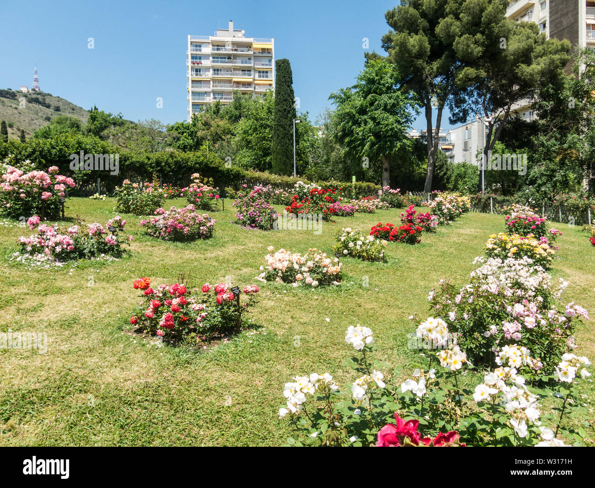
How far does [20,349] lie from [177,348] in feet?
5.55

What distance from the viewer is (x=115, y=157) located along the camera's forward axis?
15.0 m

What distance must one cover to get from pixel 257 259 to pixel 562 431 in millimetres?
7119

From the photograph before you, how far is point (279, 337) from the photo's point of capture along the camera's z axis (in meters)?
4.91

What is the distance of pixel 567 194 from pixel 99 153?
26.6 metres

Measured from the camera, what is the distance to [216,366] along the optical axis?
4.12 m

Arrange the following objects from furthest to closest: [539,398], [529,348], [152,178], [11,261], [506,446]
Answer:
[152,178] > [11,261] > [529,348] > [539,398] > [506,446]

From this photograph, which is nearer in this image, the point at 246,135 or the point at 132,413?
the point at 132,413

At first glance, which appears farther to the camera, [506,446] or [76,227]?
[76,227]

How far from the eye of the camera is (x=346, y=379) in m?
3.94

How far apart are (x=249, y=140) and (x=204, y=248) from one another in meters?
30.2

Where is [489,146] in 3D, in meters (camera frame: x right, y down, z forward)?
(14.94, -7.57, 28.88)

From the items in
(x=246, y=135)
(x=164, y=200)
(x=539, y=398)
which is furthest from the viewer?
(x=246, y=135)

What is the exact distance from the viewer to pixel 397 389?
2289 mm

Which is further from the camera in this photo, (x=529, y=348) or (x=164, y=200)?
(x=164, y=200)

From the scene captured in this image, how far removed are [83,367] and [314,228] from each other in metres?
10.2

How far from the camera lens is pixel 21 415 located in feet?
10.2

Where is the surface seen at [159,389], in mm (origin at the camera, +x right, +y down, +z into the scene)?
(-1352, 1421, 3615)

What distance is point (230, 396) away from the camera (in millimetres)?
3594

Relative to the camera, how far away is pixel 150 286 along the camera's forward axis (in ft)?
20.4

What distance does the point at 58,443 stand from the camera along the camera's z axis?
283 cm

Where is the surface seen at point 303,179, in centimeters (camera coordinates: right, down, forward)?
(34, -380, 2181)

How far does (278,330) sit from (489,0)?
30.4 metres
